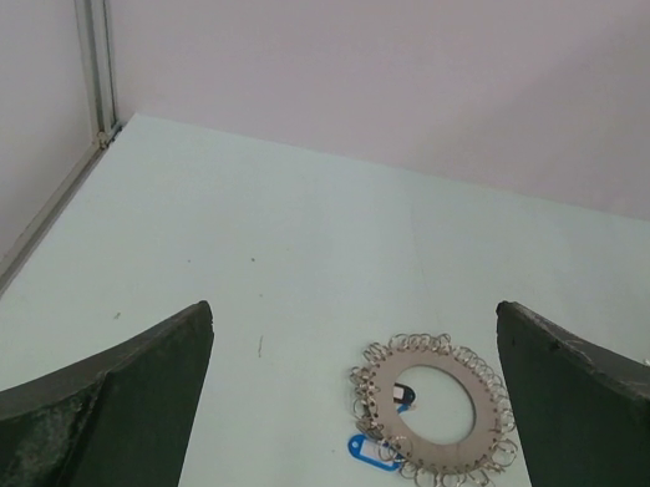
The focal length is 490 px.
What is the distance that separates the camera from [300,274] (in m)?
0.56

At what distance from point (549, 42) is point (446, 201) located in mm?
255

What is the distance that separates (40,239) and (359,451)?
1.271 feet

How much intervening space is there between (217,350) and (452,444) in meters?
0.24

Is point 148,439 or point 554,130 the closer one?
point 148,439

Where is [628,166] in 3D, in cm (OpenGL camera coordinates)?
(48.8, 12.5, -75.1)

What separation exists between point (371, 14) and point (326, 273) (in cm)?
34.1

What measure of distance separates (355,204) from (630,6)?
0.44 meters

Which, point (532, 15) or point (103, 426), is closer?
point (103, 426)

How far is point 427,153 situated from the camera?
759 millimetres

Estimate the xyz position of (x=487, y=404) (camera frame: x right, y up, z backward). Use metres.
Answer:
(0.164, -0.162, -0.474)

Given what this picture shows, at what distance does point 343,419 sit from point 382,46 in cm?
48.1

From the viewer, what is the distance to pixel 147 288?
1.637 ft

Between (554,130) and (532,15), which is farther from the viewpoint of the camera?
(554,130)

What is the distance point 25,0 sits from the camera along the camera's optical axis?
1.700ft

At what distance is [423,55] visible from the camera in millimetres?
659

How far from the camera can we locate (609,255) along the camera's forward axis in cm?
71.9

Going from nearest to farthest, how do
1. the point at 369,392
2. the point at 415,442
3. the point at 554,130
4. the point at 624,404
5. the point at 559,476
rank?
the point at 624,404
the point at 559,476
the point at 415,442
the point at 369,392
the point at 554,130

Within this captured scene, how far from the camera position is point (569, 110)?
69.6 centimetres

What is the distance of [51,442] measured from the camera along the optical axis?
7.4cm

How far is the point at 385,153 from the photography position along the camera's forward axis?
2.504 feet

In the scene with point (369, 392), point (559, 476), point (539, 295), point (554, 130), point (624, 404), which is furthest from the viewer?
point (554, 130)

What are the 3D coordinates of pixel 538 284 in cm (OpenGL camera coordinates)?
(28.7, -5.5, -63.2)
